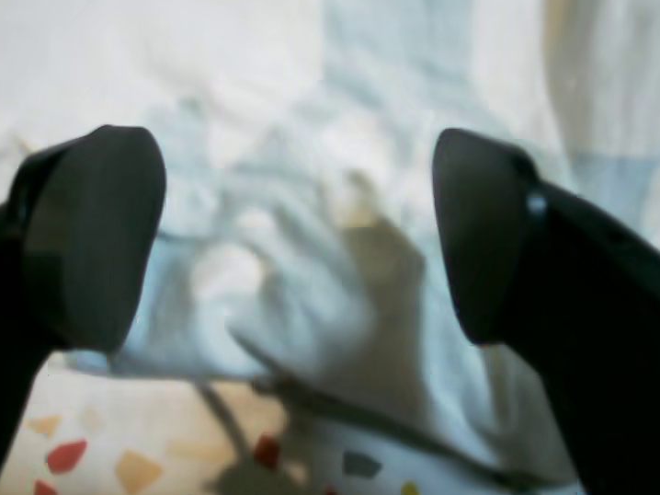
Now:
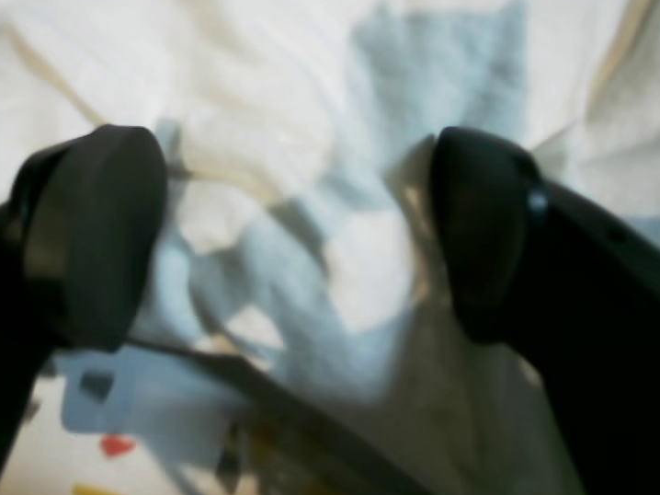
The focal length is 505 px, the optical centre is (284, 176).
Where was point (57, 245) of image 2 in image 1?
on the gripper
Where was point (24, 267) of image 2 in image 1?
on the gripper
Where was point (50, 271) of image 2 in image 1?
on the gripper
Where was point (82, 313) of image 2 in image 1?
on the gripper
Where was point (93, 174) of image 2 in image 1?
on the gripper
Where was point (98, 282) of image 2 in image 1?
on the gripper
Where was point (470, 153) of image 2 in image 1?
on the gripper
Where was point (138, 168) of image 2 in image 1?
on the gripper
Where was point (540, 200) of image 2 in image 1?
on the gripper
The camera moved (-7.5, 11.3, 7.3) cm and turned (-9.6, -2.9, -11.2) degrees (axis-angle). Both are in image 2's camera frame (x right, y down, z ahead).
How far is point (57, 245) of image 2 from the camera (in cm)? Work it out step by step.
In image 1: it moves with the camera, so can't triangulate
Depth ≈ 7.4 cm
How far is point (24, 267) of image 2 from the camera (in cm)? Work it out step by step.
In image 1: it moves with the camera, so can't triangulate
Depth ≈ 7.4 cm
